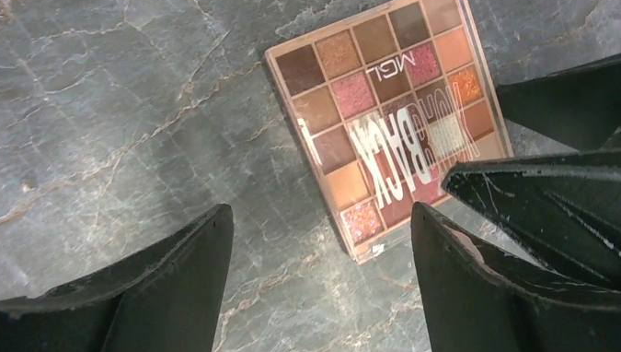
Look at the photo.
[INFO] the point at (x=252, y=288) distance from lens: 19 cm
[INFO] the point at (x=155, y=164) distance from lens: 17 cm
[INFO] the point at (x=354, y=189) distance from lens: 19 cm
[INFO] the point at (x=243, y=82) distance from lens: 17 cm
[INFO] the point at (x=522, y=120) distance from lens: 20 cm
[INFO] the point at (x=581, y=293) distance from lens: 7 cm
